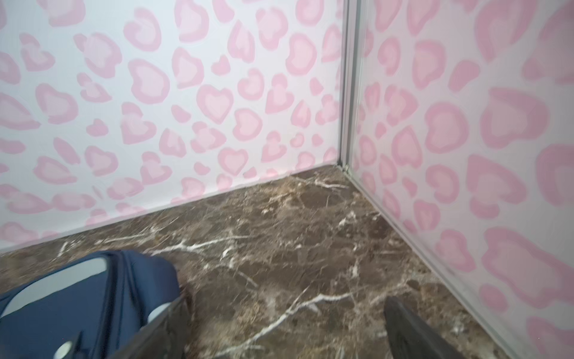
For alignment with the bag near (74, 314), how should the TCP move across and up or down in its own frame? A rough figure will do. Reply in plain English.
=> I'd say 256 mm left and 162 mm down.
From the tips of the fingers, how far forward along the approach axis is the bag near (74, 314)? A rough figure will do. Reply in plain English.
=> 91 mm forward.
